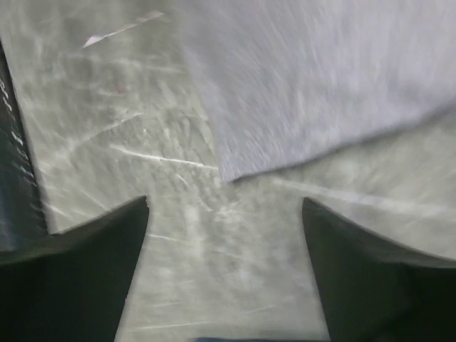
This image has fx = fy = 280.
Determine the axial distance between the fingertips and the grey garment at (301, 80). Use cm.

10.5

Is the grey garment at (301, 80) sitting left or right of the fingertips?

right

